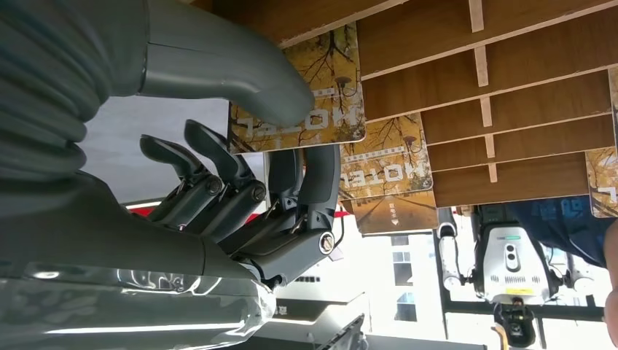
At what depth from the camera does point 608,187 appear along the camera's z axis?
0.163 meters

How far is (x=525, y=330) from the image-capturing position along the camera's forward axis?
1713 mm

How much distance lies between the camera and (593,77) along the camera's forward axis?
0.430 ft

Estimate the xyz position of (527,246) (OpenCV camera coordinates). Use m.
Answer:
(1.157, 0.354, 1.638)

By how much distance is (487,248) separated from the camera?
1.702m

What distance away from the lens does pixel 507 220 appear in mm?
1711

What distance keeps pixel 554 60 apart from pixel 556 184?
3.51 inches

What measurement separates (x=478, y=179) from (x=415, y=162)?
0.060m

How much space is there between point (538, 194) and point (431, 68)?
107 millimetres

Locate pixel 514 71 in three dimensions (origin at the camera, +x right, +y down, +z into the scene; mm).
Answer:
(82, -43, 124)

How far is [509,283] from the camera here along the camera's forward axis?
1636mm

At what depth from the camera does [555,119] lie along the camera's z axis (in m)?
0.136

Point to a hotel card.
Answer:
(321, 95)

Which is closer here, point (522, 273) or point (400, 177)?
point (400, 177)

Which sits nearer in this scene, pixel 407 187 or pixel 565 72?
pixel 565 72

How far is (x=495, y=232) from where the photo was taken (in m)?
1.699

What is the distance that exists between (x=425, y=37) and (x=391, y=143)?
2.40 inches

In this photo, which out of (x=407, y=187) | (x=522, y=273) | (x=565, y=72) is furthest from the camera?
(x=522, y=273)
